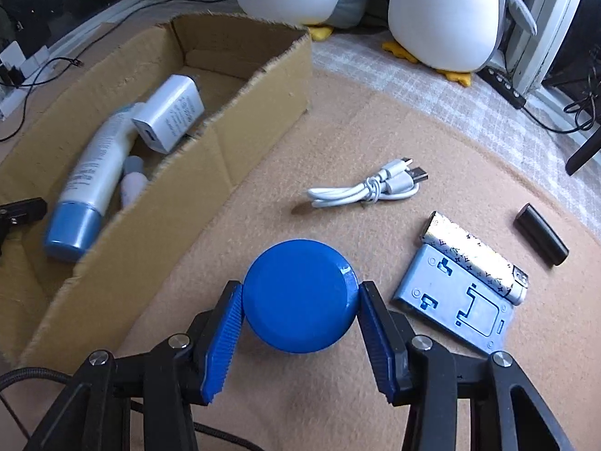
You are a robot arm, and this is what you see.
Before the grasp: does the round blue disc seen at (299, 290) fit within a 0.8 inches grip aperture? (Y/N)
N

